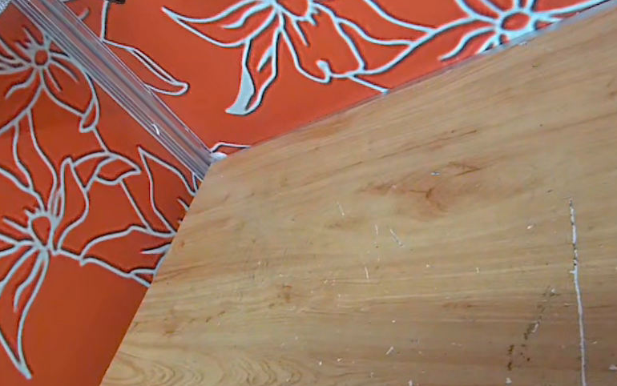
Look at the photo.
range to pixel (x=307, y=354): 45.5 cm
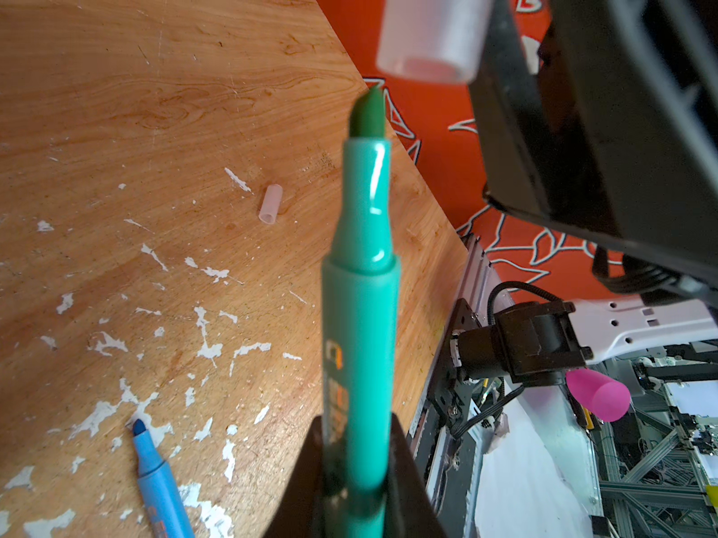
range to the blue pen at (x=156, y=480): 15.8 cm
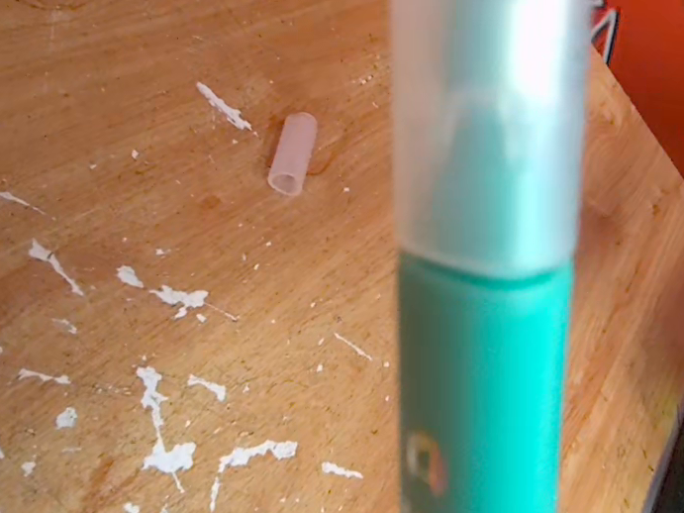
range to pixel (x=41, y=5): 28.4 cm
